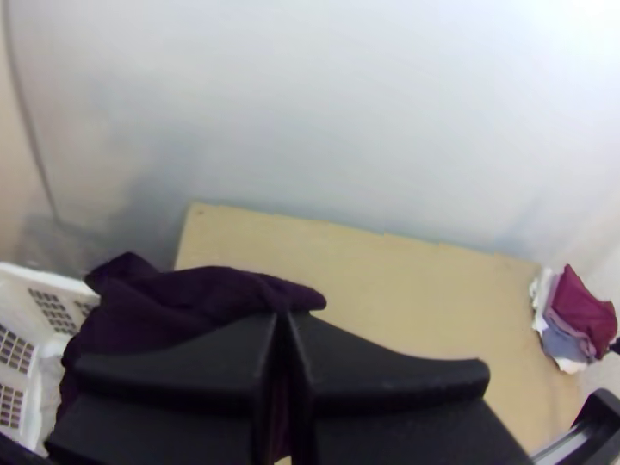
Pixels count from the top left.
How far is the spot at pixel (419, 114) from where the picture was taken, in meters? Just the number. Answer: 0.501
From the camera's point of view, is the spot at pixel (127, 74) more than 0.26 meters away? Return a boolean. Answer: True
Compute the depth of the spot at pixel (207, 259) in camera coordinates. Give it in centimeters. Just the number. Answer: 52.0
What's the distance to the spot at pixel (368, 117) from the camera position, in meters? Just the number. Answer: 0.504
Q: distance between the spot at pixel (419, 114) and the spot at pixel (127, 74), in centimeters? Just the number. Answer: 52.2
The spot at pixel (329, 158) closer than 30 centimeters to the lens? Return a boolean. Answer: False
